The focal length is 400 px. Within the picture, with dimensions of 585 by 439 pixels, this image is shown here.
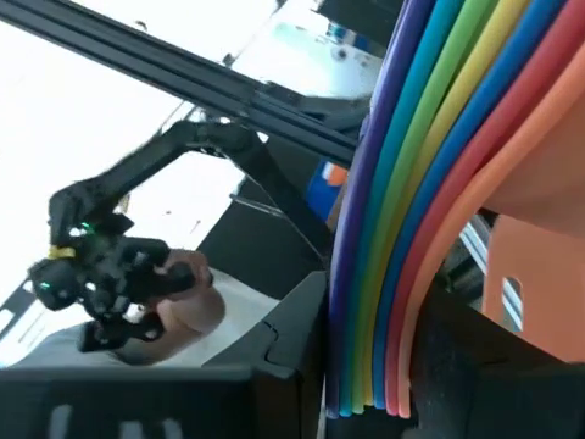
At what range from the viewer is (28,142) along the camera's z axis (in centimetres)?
265.4

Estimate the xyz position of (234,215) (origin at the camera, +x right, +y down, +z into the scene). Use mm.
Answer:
(-442, -32, 3131)

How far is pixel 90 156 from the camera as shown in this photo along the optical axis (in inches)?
113.45

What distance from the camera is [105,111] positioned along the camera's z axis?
292.5cm

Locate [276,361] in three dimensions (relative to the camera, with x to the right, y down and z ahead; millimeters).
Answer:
(-2, 22, 61)

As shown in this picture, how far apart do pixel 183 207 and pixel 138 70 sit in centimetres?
317.3

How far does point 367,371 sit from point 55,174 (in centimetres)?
310.5

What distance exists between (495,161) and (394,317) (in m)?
0.037

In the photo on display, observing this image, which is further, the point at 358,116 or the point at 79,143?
the point at 79,143

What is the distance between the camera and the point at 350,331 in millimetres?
84

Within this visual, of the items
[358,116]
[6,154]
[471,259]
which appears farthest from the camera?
[6,154]

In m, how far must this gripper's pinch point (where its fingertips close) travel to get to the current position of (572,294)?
0.240

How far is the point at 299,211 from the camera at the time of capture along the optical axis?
0.583 meters

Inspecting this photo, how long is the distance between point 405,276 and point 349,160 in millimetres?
279

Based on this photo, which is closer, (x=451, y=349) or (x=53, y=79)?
(x=451, y=349)

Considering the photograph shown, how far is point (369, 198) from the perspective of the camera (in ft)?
0.240

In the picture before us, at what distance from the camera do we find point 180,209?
344.0 centimetres

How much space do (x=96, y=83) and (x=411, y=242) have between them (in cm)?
331.0

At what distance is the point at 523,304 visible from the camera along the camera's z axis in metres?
0.266

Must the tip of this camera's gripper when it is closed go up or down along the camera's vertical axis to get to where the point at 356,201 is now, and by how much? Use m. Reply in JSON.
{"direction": "up", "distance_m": 0.023}

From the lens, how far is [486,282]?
278mm

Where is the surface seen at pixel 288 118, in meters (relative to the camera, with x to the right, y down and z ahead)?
(-0.003, -0.086, 0.340)

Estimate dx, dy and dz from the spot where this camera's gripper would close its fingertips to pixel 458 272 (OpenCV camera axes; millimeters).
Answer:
(199, 50, 392)

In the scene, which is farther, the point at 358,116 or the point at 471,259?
the point at 471,259

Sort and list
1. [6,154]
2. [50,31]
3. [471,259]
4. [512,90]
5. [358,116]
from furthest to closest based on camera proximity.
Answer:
1. [6,154]
2. [471,259]
3. [50,31]
4. [358,116]
5. [512,90]

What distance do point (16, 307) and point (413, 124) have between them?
2709 millimetres

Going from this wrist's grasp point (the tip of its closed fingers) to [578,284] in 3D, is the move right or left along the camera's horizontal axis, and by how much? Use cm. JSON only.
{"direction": "right", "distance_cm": 18.5}
